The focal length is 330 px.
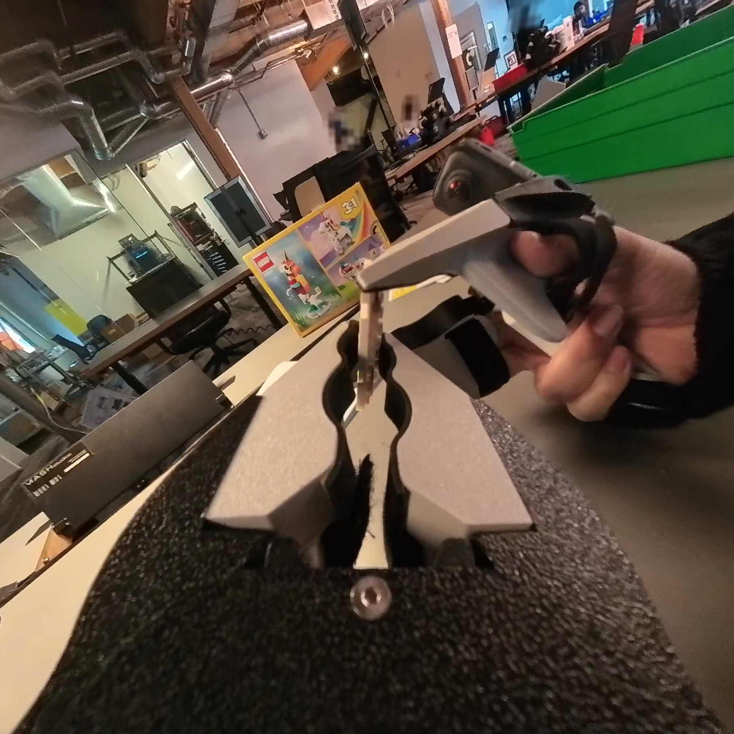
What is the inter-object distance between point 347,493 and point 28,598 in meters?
0.35

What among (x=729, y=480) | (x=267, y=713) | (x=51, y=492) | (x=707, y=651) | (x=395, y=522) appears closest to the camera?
(x=267, y=713)

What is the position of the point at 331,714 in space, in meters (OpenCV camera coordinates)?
(-0.004, 0.041, 0.039)

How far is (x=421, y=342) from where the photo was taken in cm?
18.1

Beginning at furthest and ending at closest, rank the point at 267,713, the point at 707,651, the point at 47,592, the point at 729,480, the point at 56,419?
1. the point at 56,419
2. the point at 47,592
3. the point at 729,480
4. the point at 707,651
5. the point at 267,713

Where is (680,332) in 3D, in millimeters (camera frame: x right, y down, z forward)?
(144, -16, 151)

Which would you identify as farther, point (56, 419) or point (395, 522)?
point (56, 419)

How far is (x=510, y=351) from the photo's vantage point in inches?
7.20

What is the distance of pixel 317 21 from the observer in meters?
4.90

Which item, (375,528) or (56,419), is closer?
(375,528)

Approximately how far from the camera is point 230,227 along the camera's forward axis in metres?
1.95

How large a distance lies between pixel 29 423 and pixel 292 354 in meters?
5.71

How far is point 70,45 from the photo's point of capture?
333.6 centimetres

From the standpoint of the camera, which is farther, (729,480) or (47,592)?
(47,592)

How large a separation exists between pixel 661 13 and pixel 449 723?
8.236ft

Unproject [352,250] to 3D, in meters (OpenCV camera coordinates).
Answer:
(-0.020, -0.172, 0.483)

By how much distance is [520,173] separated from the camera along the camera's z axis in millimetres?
199

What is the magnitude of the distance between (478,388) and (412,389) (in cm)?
9.5

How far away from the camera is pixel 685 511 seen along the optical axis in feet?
0.45

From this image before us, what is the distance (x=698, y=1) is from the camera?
3868 millimetres

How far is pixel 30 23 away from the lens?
2.98m

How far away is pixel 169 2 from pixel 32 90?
5.083ft

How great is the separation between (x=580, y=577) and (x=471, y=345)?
0.14 meters
